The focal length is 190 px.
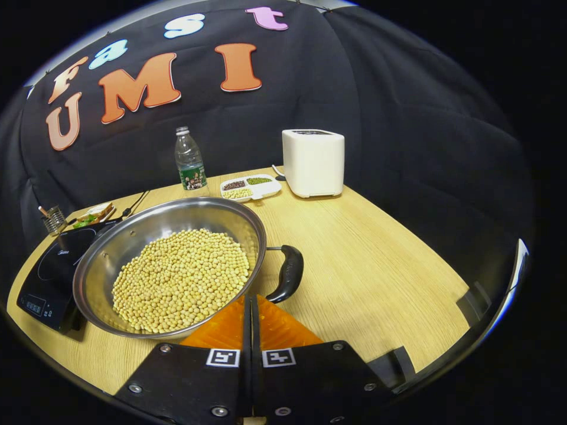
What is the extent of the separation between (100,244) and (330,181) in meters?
0.452

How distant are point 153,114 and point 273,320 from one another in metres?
0.769

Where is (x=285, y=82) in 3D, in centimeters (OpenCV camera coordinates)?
(4.0, -57.0, 57.8)

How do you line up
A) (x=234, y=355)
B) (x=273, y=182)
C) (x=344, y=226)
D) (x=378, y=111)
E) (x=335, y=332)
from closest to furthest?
(x=234, y=355) < (x=335, y=332) < (x=344, y=226) < (x=273, y=182) < (x=378, y=111)

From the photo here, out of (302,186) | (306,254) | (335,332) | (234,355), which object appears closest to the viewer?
(234,355)

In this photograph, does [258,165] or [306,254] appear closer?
[306,254]

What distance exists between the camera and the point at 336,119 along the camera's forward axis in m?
0.692

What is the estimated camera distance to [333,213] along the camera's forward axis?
363 millimetres

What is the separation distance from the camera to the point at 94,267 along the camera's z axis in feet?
0.518

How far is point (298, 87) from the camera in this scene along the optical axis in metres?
0.597

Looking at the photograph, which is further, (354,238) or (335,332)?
(354,238)

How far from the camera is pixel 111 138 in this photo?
1.465ft

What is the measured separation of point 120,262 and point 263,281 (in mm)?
230

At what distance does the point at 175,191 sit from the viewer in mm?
540

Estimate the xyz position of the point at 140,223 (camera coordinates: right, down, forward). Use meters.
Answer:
(-0.238, 0.020, 0.254)

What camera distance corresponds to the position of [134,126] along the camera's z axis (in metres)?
0.473

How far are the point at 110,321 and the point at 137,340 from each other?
4.0cm

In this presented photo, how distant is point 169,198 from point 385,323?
59.9cm

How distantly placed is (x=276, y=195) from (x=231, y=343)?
1.291 feet

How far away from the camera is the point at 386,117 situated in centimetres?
59.0

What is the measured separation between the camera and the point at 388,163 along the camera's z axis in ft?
2.212

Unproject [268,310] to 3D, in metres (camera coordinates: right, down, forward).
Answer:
(-0.007, 0.074, 0.111)

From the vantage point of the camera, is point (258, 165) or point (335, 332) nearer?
point (335, 332)
